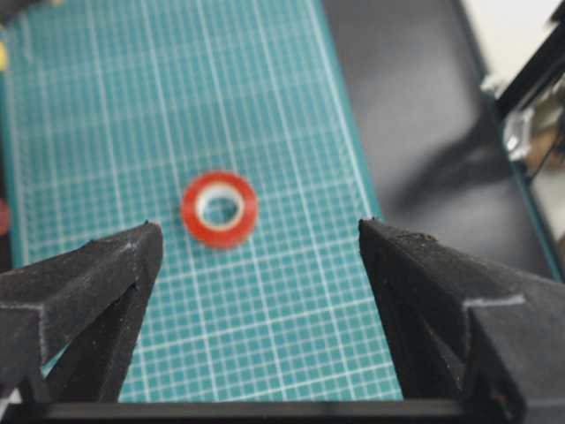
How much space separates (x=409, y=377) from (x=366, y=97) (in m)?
0.394

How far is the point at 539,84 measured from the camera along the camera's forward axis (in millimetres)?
425

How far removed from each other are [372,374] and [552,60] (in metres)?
0.262

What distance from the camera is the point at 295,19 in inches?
20.50

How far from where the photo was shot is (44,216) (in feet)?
1.515

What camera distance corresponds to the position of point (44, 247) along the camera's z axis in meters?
0.454

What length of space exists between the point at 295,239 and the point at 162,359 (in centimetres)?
13.8

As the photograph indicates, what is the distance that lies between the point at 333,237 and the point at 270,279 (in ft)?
0.202

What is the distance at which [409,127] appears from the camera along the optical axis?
0.489 meters

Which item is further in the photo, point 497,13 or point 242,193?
point 497,13

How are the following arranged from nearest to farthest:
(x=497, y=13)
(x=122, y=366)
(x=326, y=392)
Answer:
(x=122, y=366), (x=326, y=392), (x=497, y=13)

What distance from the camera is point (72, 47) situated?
511 millimetres

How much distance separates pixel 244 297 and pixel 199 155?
0.419 ft

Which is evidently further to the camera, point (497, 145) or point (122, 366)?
point (497, 145)

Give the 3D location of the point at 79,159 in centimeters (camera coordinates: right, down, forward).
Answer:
(-16.3, -4.2, 47.7)

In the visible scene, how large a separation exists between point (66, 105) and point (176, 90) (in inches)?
3.81

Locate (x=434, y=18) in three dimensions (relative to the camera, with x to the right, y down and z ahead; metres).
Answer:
(0.153, -0.178, 0.524)

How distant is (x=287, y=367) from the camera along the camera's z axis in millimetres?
424

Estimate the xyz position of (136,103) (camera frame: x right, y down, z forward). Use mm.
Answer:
(-119, -92, 493)

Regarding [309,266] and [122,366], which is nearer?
[122,366]

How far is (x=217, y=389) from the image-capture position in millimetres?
419

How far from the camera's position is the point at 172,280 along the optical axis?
445 mm

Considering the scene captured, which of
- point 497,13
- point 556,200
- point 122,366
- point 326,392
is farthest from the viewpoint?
point 497,13
